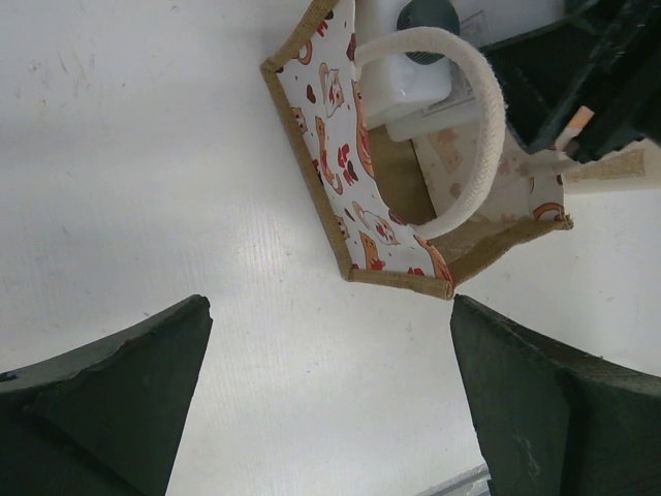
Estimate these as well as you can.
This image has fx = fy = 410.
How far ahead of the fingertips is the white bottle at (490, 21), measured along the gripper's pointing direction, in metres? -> The white bottle at (490, 21) is 0.172 metres ahead.
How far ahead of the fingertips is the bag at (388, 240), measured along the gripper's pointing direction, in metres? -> The bag at (388, 240) is 0.106 metres ahead.
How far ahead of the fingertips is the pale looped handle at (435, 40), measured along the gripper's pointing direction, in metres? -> The pale looped handle at (435, 40) is 0.123 metres ahead.
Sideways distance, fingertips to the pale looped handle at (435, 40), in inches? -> Estimate: 1.9 inches to the right.
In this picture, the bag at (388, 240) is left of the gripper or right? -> right
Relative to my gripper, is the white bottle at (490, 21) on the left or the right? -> The answer is right.
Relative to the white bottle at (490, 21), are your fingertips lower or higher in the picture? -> The fingertips are lower in the picture.
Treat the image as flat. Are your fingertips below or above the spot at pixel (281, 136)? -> The fingertips appear below the spot at pixel (281, 136) in the image.
